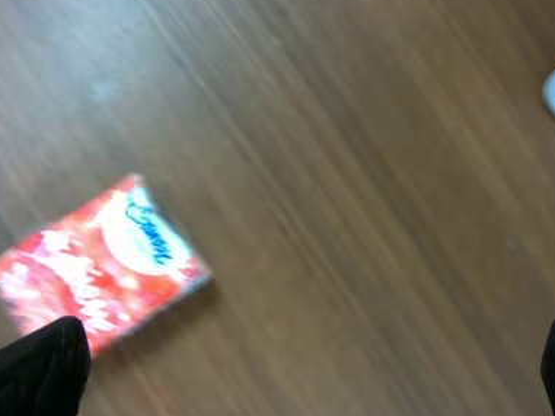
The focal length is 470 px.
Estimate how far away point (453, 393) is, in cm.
23.4
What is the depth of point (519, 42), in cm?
27.8
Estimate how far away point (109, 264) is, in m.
0.179
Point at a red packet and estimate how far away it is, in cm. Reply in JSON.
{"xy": [102, 269], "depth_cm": 17.8}
